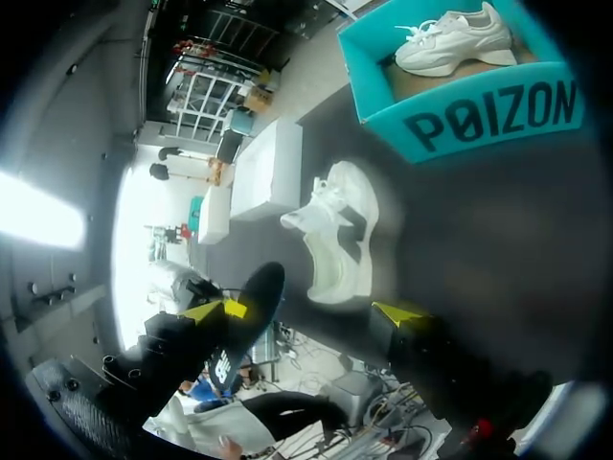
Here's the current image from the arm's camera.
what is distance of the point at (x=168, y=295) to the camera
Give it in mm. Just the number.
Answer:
396
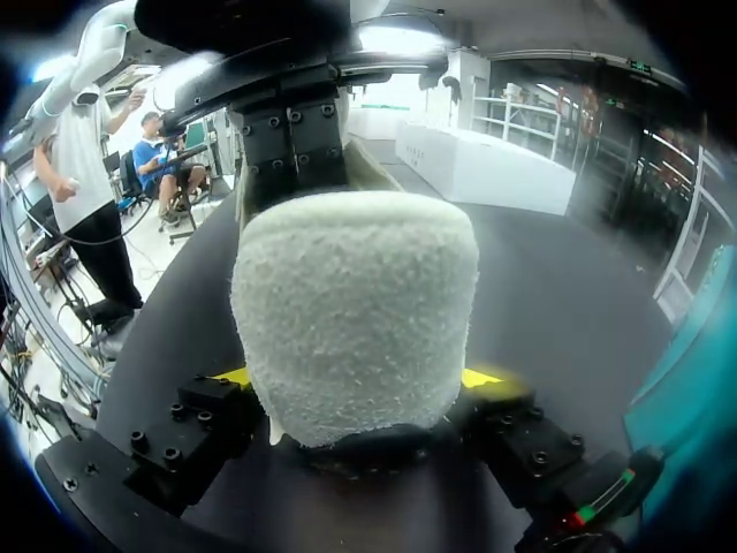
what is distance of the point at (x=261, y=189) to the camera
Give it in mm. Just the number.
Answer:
100
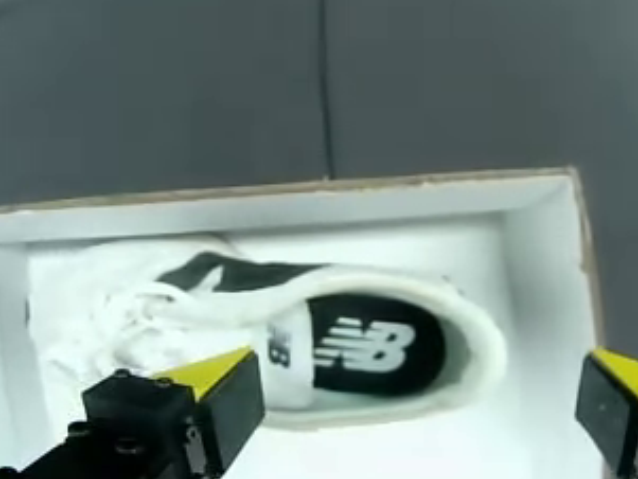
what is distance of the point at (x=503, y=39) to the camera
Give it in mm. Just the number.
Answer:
323
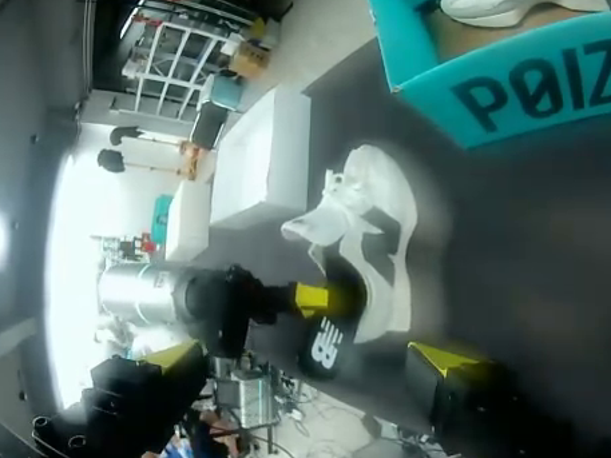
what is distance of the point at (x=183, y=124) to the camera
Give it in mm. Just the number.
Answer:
4610
